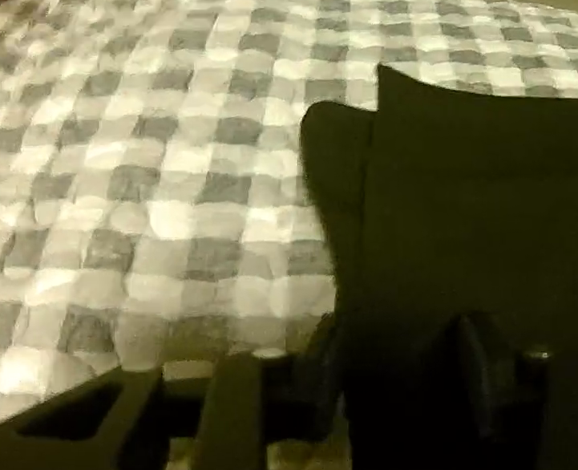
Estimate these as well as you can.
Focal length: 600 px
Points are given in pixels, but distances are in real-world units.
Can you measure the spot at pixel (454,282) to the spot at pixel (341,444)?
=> approximately 58 millimetres
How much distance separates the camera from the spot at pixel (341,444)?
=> approximately 151 millimetres
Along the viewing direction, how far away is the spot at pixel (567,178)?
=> approximately 190 millimetres
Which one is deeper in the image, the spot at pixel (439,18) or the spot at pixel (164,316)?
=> the spot at pixel (439,18)
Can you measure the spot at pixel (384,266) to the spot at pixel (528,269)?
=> approximately 45 millimetres
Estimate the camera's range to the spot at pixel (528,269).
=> approximately 174 millimetres
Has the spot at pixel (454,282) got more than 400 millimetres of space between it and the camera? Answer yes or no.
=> no
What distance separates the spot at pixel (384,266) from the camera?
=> approximately 177 millimetres
